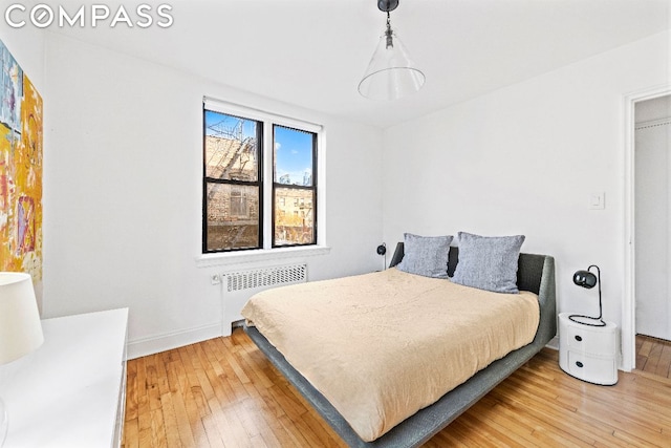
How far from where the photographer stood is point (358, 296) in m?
2.31

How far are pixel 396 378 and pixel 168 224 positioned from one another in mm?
2230

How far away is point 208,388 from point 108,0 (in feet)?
8.39

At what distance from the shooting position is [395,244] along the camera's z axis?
13.1 ft

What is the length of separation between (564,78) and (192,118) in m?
3.29

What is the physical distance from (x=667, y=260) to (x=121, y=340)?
4.30 m

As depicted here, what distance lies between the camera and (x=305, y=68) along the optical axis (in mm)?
2482

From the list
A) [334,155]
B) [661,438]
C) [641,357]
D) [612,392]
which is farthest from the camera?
[334,155]

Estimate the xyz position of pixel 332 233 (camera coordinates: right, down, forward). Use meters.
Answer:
(-0.03, 0.12, 3.66)

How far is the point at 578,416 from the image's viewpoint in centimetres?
167

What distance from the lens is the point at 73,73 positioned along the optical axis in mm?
2100

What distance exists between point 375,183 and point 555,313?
2.50 meters

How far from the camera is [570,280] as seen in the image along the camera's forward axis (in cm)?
245

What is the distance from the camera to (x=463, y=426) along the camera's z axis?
1605 mm

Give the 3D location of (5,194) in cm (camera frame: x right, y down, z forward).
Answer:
(-153, -14, 133)

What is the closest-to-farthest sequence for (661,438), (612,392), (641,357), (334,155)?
(661,438)
(612,392)
(641,357)
(334,155)

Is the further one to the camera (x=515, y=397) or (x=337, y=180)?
(x=337, y=180)

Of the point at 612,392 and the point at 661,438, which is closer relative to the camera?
the point at 661,438

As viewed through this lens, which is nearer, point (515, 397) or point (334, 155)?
point (515, 397)

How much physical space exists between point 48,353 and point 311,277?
237 centimetres

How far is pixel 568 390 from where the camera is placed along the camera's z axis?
1926 millimetres

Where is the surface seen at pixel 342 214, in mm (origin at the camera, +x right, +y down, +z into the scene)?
(89, -123, 3752)

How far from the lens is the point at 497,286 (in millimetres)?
2414
